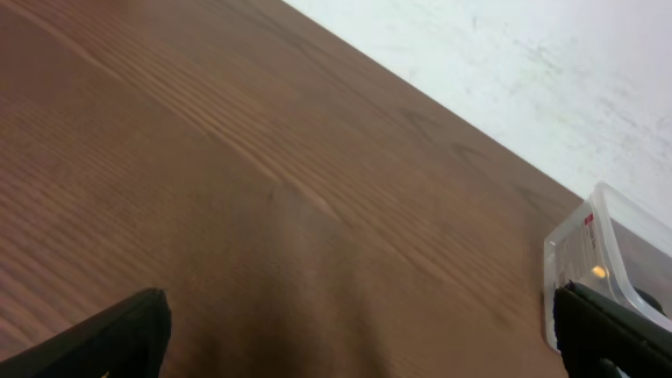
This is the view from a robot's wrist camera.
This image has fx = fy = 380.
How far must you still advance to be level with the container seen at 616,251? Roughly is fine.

19 cm

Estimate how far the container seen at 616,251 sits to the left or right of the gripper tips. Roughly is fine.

right 21 cm

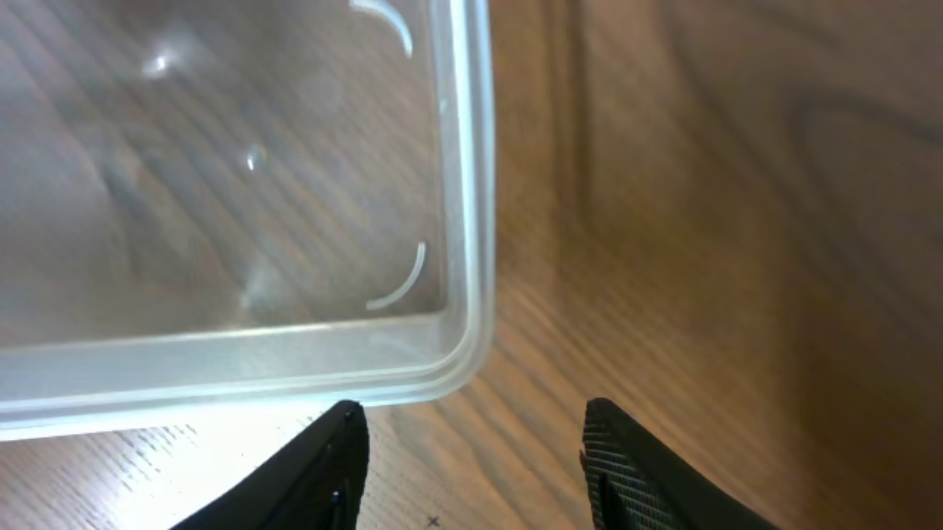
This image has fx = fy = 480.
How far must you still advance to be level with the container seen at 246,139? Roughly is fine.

15 cm

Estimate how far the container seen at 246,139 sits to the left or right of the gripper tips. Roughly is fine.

left 10 cm

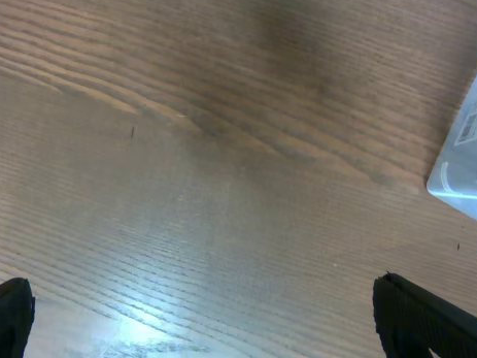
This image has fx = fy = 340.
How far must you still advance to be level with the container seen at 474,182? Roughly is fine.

15 cm

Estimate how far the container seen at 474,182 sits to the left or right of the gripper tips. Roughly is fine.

right 19 cm

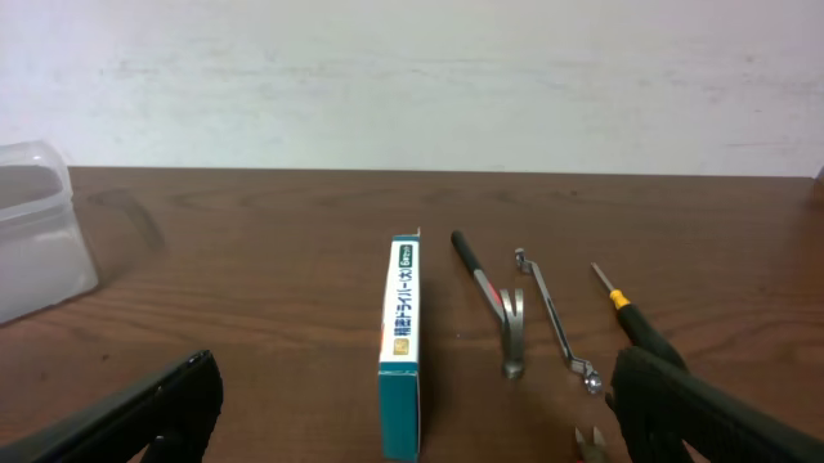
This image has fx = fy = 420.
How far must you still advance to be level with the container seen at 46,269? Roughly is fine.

22 cm

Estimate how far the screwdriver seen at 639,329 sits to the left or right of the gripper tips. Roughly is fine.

right 18 cm

